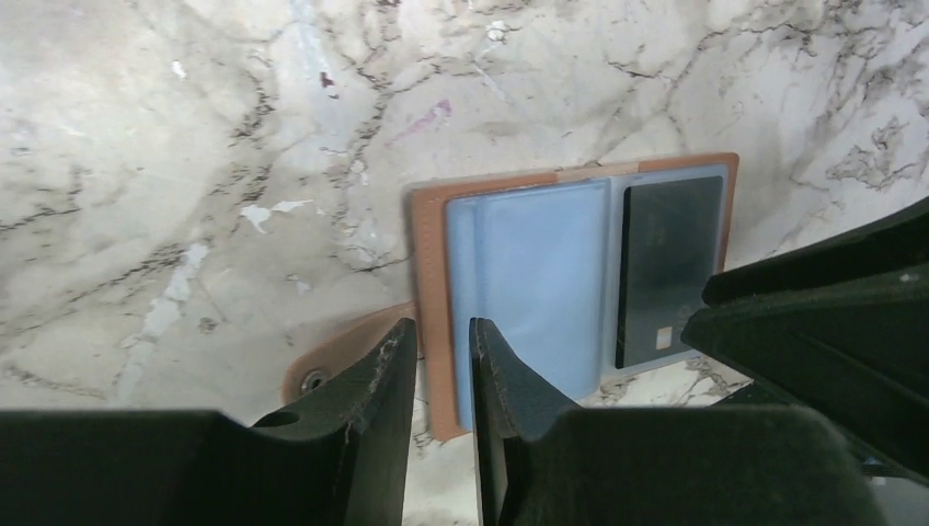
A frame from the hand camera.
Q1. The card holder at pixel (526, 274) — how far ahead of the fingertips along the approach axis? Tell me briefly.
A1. 3.4 cm forward.

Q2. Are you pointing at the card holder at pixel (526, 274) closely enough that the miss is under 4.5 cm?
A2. yes

